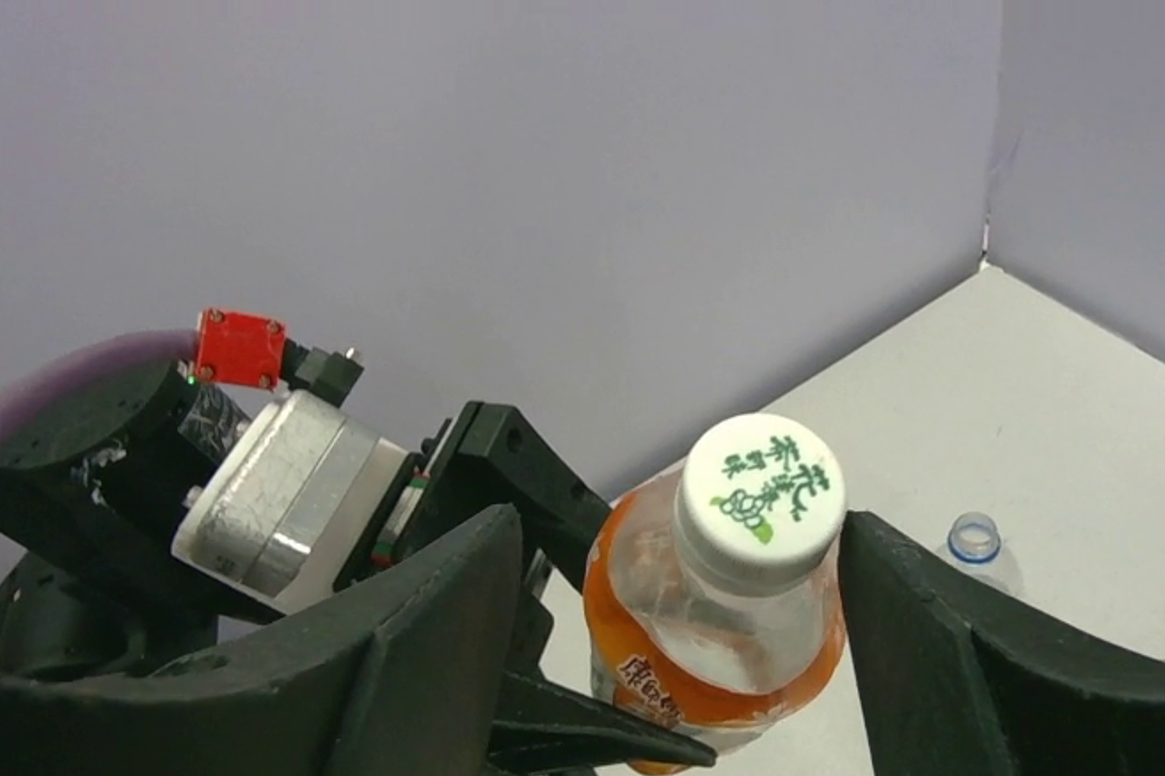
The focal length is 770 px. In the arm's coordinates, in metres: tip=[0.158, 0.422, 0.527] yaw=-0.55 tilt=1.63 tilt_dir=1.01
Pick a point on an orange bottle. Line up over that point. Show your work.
Orange bottle: pixel (711, 586)
Going straight down, the gripper lands at: (683, 537)
Offset right in the picture ≈ 0.005 m
Offset up in the picture ≈ -0.014 m
Picture right, in the arm's axes = (cos(yaw), sin(yaw)) = (cos(-0.55), sin(-0.55)) = (0.853, -0.523)
Picture up, in the arm's axes = (-sin(yaw), cos(yaw)) = (0.523, 0.853)
Move = offset right · picture right + offset up · picture up = 0.005 · (0.853, -0.523) + (-0.014) · (0.523, 0.853) = (-0.003, -0.015) m
Target = tip + move = (0.158, 0.422) + (-0.003, -0.015) = (0.155, 0.407) m
Length of the move = √((-0.003)² + (-0.015)²) = 0.015 m
Already lined up (within 0.02 m)? 0.015 < 0.02, so yes
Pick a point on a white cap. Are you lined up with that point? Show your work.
White cap: pixel (757, 514)
Going straight down, the gripper lands at: (683, 537)
Offset right in the picture ≈ 0.016 m
Offset up in the picture ≈ -0.011 m (as if seen from straight overhead; perspective puts the point's pixel above the landing spot)
Picture right, in the arm's axes = (cos(yaw), sin(yaw)) = (cos(-0.55), sin(-0.55)) = (0.853, -0.523)
Picture up, in the arm's axes = (-sin(yaw), cos(yaw)) = (0.523, 0.853)
Move = offset right · picture right + offset up · picture up = 0.016 · (0.853, -0.523) + (-0.011) · (0.523, 0.853) = (0.008, -0.018) m
Target = tip + move = (0.158, 0.422) + (0.008, -0.018) = (0.166, 0.404) m
Length of the move = √(0.008² + (-0.018)²) = 0.01970 m
Lined up (within 0.02 m)? 0.01970 < 0.02, so yes
